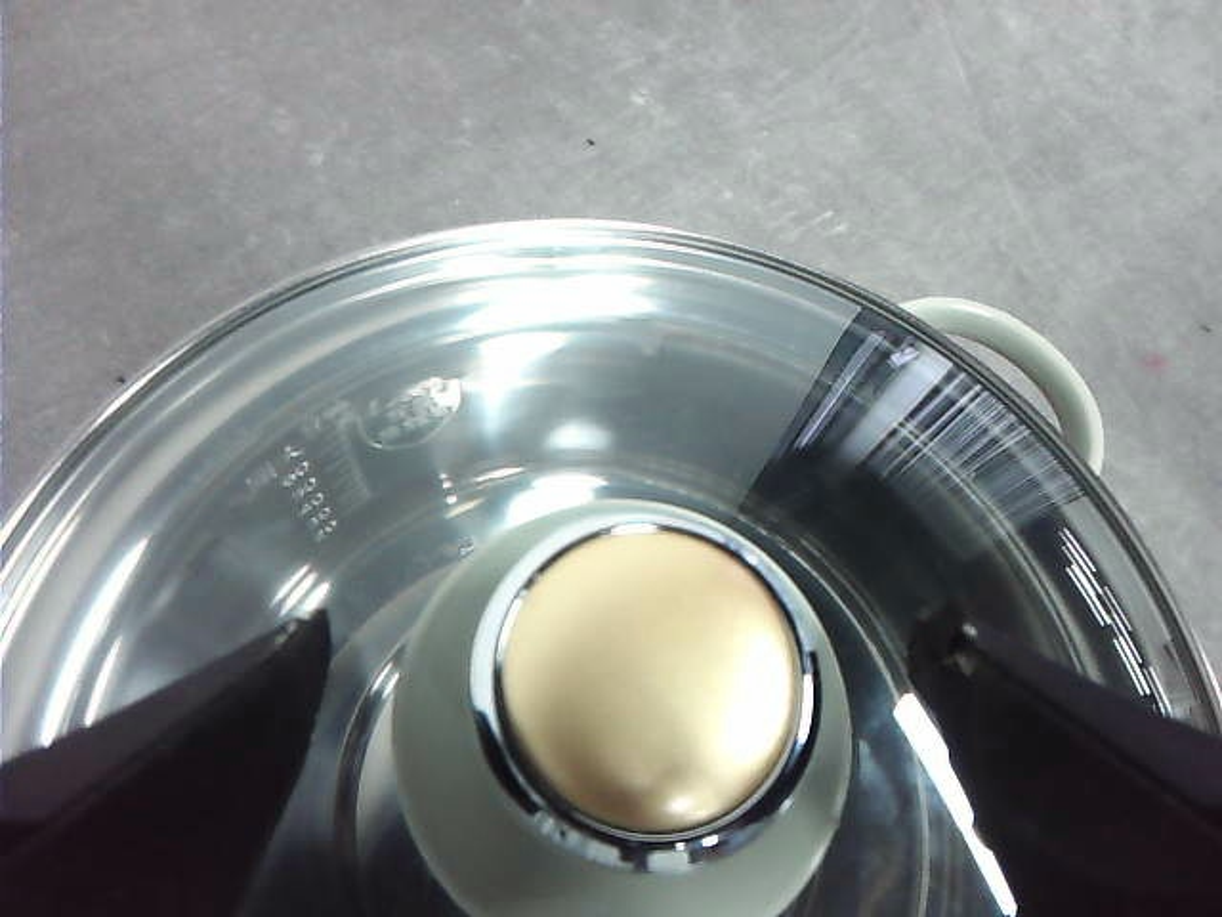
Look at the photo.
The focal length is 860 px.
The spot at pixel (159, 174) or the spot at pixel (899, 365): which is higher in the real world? the spot at pixel (899, 365)
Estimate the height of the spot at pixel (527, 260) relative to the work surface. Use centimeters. 14.2 cm
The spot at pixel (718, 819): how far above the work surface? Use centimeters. 19.5 cm
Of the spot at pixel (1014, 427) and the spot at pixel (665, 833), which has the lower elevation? the spot at pixel (1014, 427)
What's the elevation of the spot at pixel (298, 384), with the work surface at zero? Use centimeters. 13.3 cm
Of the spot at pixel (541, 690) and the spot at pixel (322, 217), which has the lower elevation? the spot at pixel (322, 217)
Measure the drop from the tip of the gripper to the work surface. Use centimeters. 17.8 cm
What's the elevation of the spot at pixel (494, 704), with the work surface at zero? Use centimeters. 19.1 cm
